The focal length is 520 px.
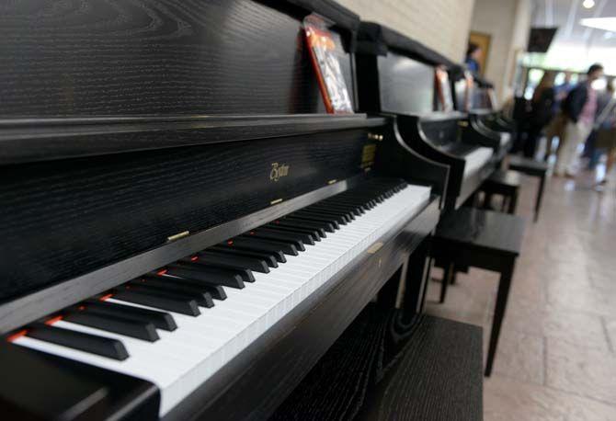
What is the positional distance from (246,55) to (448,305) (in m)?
2.15

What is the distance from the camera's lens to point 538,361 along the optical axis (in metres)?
2.41

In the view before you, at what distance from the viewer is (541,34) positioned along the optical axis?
12844mm

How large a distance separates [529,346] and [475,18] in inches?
368

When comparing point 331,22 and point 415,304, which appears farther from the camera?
point 415,304

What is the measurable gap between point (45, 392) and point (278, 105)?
1.11 metres

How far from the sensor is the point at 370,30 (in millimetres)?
2072

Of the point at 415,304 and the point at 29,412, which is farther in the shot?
the point at 415,304

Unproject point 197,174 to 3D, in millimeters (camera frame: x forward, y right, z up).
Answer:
(1009, -216, 71)

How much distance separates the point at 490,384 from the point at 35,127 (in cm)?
209

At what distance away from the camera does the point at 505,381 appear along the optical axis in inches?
87.1

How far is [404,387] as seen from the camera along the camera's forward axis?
1.19m

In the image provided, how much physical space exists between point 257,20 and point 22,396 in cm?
113

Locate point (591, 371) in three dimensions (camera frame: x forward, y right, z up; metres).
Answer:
(2.36, 1.30, -0.74)

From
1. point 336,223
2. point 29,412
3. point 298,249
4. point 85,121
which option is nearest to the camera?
point 29,412

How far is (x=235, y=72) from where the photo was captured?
124 cm

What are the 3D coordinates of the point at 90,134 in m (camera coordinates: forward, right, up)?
(0.68, -0.28, 0.10)

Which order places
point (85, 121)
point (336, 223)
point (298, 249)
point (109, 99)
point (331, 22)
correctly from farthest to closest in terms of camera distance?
point (331, 22)
point (336, 223)
point (298, 249)
point (109, 99)
point (85, 121)

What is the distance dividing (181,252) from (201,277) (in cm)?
11

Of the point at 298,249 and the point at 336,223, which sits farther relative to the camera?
the point at 336,223

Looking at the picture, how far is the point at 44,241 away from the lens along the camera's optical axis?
688 mm

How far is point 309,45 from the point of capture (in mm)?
1545

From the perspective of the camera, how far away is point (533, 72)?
17.6 metres
